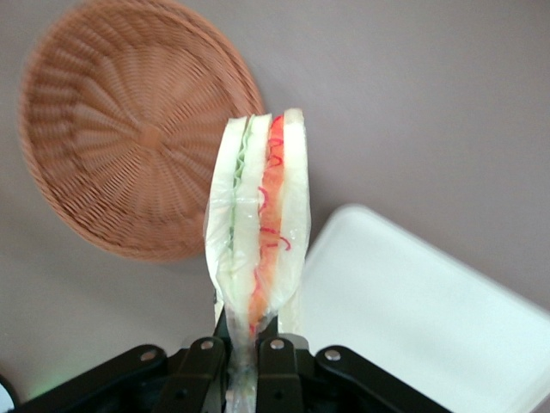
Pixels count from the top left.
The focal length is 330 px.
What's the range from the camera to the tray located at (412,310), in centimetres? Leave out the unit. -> 44.7
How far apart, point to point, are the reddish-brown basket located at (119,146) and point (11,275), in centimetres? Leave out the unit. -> 27.9
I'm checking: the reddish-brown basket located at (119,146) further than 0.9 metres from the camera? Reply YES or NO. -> NO.
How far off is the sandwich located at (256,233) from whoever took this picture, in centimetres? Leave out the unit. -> 14.4
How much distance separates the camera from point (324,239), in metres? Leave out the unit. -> 0.435
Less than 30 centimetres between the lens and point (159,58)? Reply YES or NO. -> NO.
